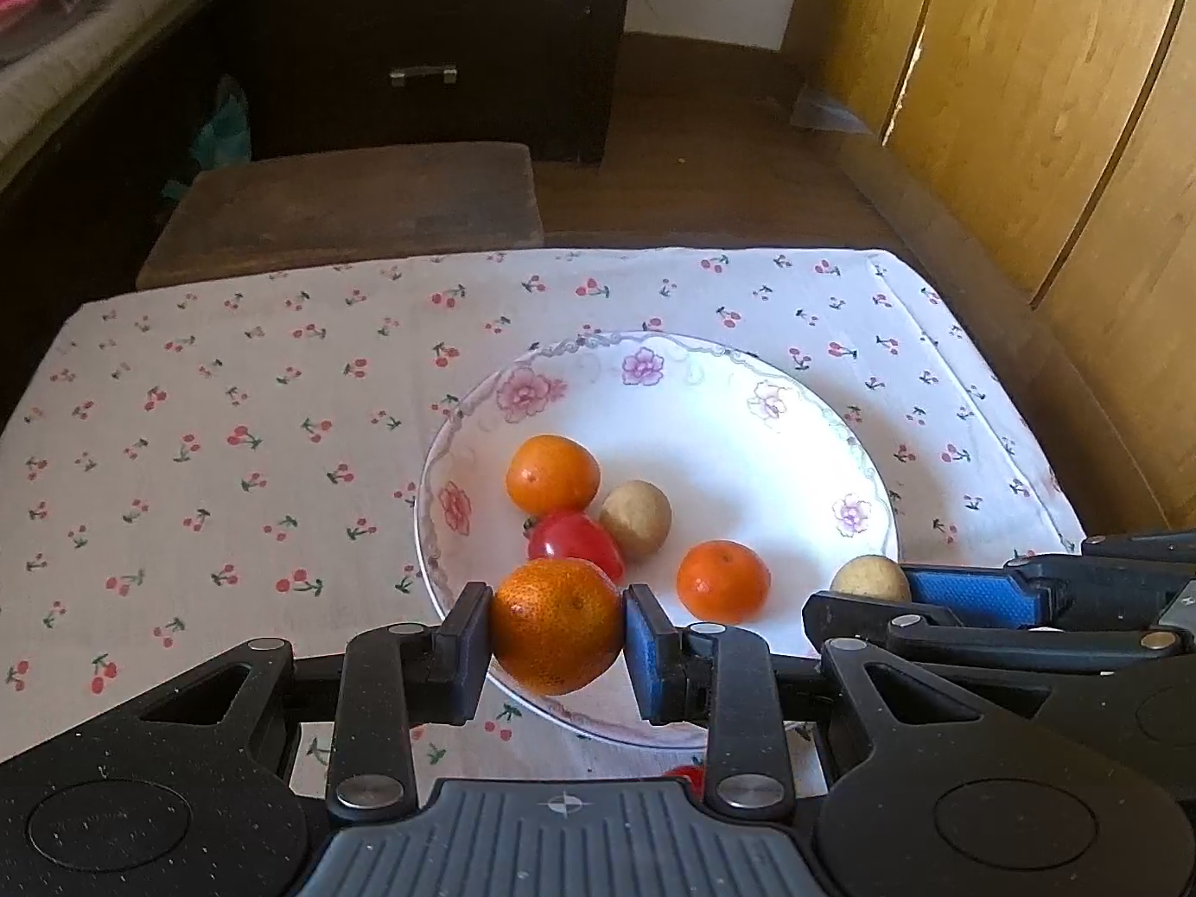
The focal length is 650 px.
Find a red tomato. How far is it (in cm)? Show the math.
Location: (563, 531)
Endpoints: (532, 528), (620, 554)
Size in the image = √((620 - 532)² + (554 - 528)²) = 92 px
True size ≈ 3.3 cm
Depth = focal length · true size / size in the image = 650 · 3.3 / 92 = 23.3 cm
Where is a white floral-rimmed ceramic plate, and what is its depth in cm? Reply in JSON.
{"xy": [750, 457], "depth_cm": 28.6}
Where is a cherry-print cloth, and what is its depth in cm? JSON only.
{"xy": [203, 473], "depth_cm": 27.1}
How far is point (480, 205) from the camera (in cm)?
42.0
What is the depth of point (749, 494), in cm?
27.6
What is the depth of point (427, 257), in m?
0.382
